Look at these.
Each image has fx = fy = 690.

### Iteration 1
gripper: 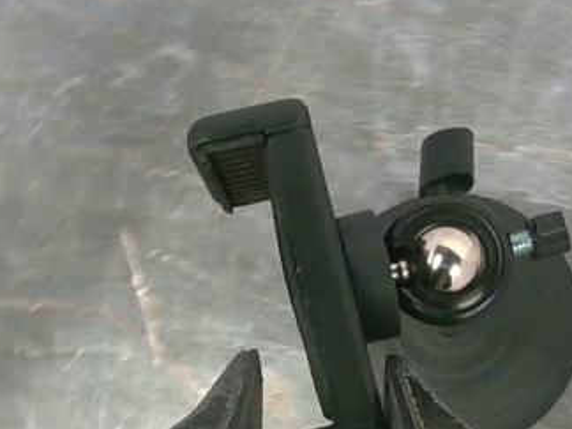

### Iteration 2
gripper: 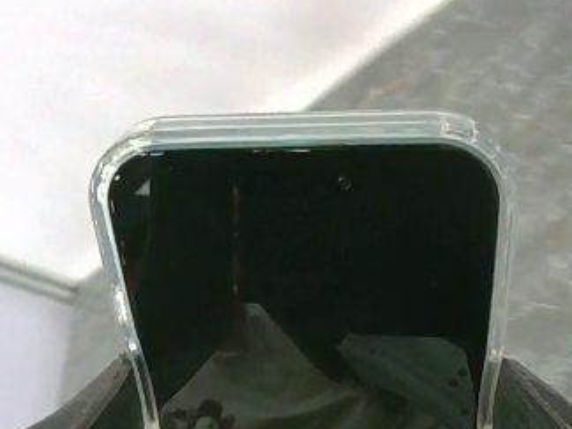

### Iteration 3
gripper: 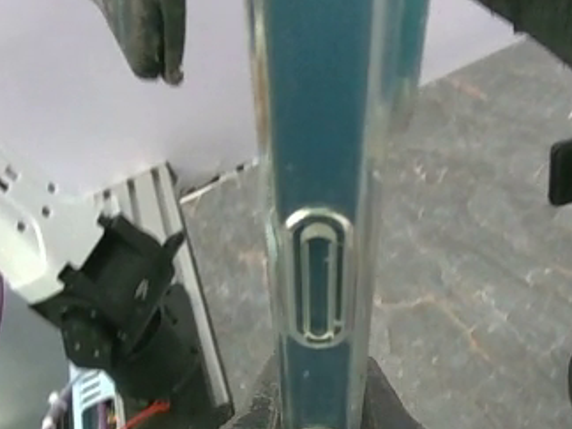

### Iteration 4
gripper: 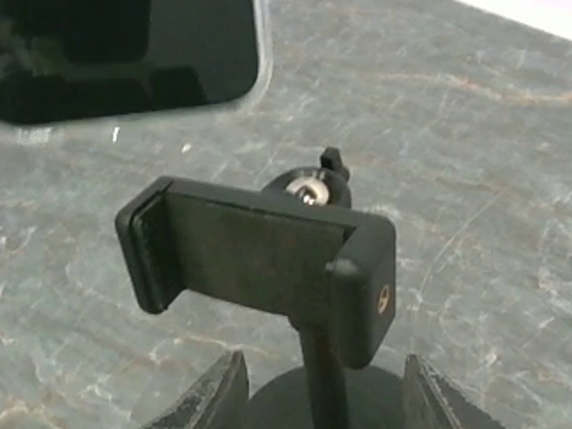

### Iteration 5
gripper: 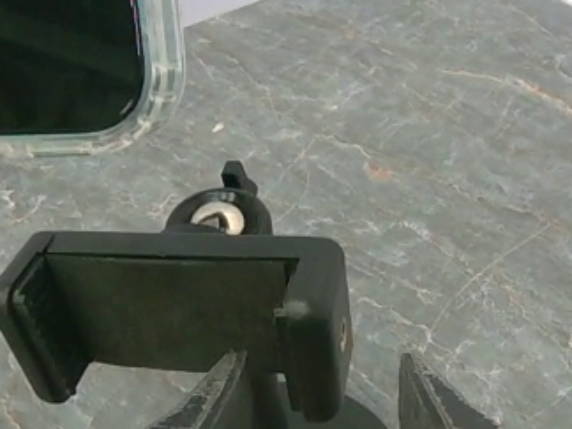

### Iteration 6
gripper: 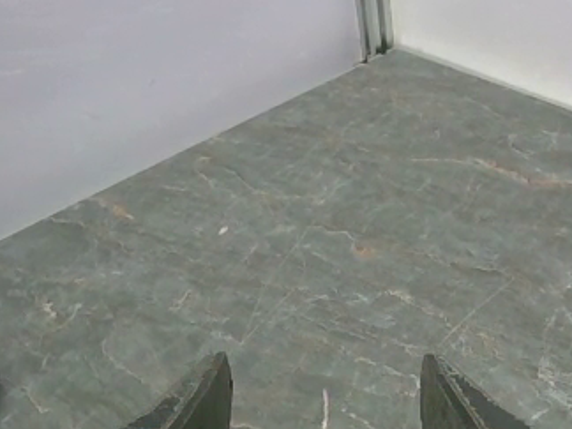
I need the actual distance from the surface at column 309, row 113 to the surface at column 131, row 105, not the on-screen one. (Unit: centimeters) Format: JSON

{"estimate_cm": 18.6}

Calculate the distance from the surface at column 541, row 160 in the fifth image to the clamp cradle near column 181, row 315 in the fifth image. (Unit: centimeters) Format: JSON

{"estimate_cm": 34.6}

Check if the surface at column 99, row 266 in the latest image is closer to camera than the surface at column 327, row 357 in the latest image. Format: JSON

{"estimate": false}

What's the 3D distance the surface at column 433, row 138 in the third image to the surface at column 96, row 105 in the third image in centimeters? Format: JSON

{"estimate_cm": 35.3}

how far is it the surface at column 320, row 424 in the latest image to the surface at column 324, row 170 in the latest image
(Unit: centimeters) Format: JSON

{"estimate_cm": 27.9}

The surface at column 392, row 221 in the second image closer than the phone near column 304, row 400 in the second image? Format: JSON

{"estimate": true}

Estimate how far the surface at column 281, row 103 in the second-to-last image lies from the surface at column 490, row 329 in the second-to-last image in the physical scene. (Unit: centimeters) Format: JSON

{"estimate_cm": 24.6}

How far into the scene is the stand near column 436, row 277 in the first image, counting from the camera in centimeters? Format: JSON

{"estimate_cm": 13.3}

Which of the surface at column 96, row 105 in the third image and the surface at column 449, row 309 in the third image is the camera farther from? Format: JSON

{"estimate": "surface at column 96, row 105 in the third image"}

